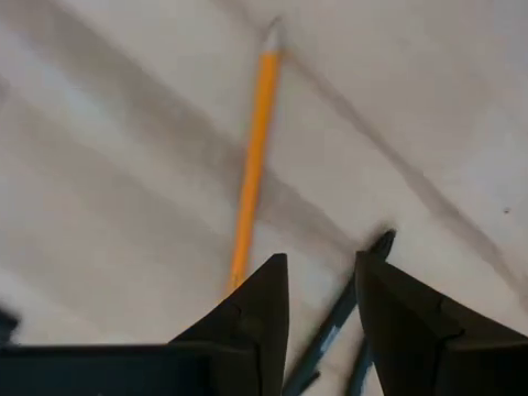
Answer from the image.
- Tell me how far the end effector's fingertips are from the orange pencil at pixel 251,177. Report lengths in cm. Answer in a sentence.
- The gap from the gripper tips to the orange pencil at pixel 251,177 is around 7.6 cm.
